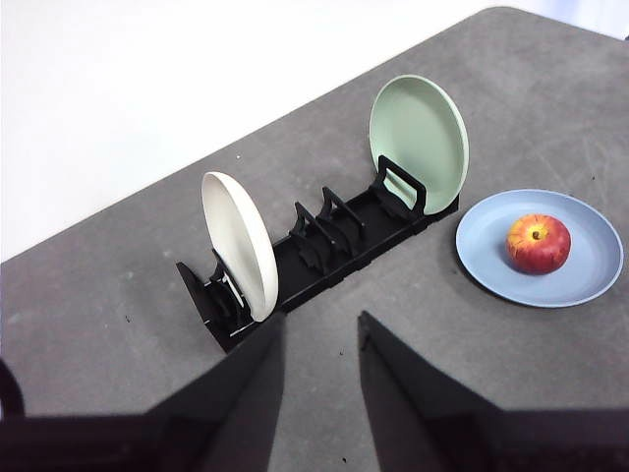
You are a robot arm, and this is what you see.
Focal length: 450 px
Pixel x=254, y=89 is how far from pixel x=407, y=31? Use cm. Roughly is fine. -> 39 centimeters
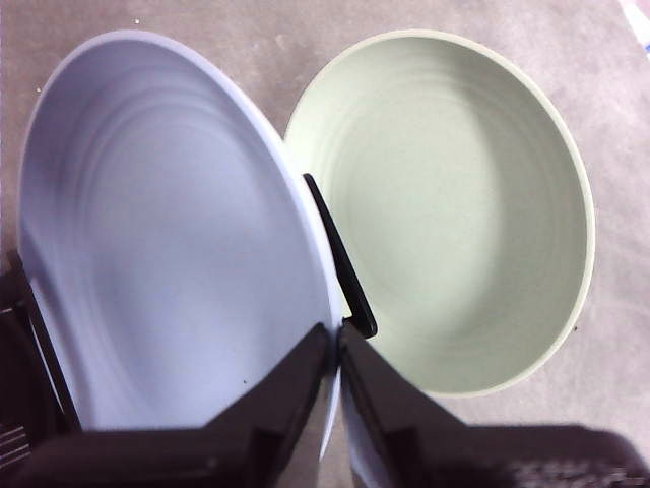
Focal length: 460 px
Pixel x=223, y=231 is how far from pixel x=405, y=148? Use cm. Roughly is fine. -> 14 centimeters
